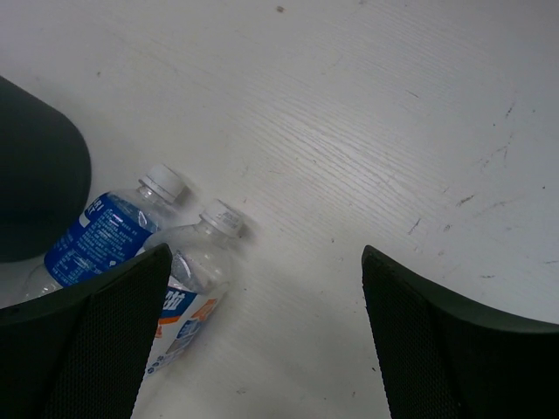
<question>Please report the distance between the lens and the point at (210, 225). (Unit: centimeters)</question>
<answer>Maybe 24.9 cm.</answer>
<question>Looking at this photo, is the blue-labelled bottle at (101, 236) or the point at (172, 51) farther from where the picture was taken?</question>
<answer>The point at (172, 51) is further away.</answer>
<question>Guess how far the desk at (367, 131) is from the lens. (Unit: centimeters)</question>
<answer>The depth is 28.4 cm.</answer>
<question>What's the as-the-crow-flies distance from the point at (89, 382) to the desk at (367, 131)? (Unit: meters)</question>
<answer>Around 0.258 m.</answer>
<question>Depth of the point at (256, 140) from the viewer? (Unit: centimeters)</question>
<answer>Approximately 29.9 cm.</answer>
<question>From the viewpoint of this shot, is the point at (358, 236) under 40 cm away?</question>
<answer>Yes</answer>
